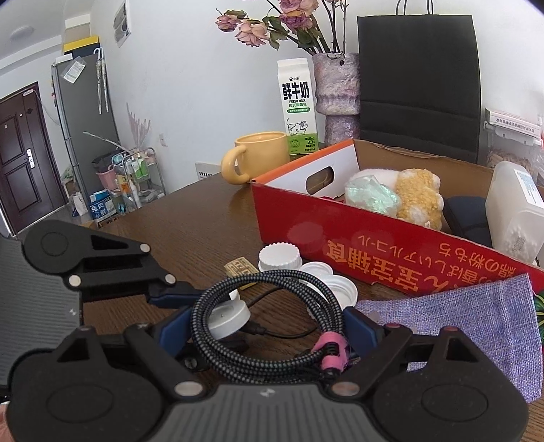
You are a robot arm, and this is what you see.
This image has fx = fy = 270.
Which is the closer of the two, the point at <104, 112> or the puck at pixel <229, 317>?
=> The puck at pixel <229, 317>.
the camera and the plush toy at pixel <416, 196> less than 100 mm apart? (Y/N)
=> N
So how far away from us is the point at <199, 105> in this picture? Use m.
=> Close to 1.128 m.
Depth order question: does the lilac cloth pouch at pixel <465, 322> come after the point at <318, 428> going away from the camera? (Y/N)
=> Y
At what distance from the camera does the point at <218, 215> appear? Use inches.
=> About 14.7 in.
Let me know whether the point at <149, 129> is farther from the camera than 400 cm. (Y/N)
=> N
